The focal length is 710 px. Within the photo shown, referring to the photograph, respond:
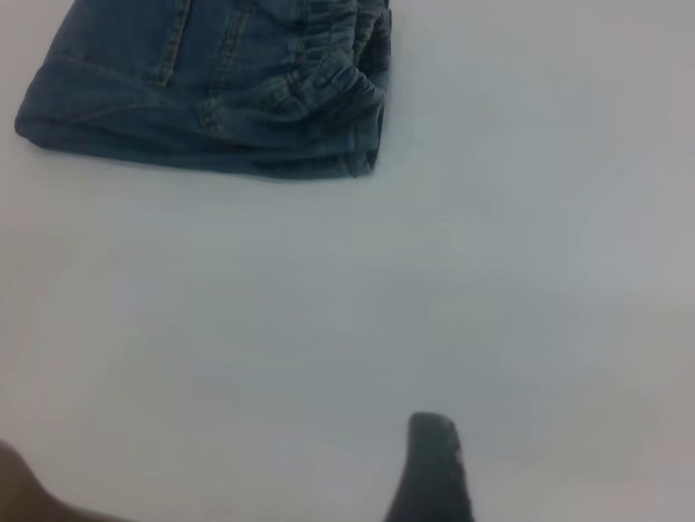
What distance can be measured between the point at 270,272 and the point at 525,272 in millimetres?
170

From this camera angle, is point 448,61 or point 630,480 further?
point 448,61

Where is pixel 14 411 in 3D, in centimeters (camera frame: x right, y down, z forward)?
(-19.7, 9.0, 42.8)

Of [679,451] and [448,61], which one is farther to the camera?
[448,61]

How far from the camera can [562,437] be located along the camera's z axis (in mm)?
419

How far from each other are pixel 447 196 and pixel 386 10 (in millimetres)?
176

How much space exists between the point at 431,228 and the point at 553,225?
0.084 metres

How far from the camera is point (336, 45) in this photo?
1.738 feet

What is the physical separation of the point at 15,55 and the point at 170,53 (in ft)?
0.482

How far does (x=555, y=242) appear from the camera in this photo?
19.30 inches

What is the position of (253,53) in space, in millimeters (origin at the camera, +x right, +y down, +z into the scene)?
(-70, -156, 544)

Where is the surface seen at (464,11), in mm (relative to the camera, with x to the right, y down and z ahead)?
(100, -213, 618)

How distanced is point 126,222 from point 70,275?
0.052m

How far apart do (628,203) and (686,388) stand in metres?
0.138

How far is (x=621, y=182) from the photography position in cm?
51.9

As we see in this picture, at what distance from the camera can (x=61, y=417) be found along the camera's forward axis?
1.393 feet

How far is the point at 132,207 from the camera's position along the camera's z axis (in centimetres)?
50.4

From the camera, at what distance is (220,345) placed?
0.446m

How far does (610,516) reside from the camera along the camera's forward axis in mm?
397

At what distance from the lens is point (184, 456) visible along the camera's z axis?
1.348ft
